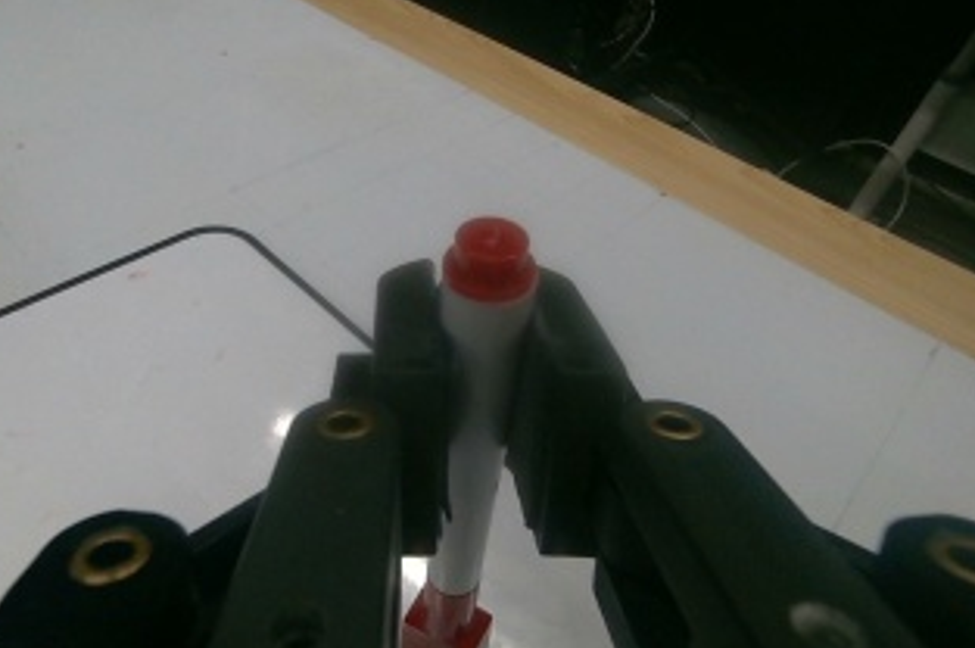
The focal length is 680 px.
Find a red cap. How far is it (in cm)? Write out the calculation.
Location: (490, 269)
Edge pixels: (443, 260), (531, 260)
Size in pixels = 531 - 443 = 88 px
Actual size ≈ 1.1 cm
Distance from the camera = focal length × actual size / size in pixels = 680 × 1.1 / 88 = 8.5 cm
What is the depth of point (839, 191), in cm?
148.8
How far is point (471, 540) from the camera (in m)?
0.117
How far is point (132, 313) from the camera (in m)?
0.225
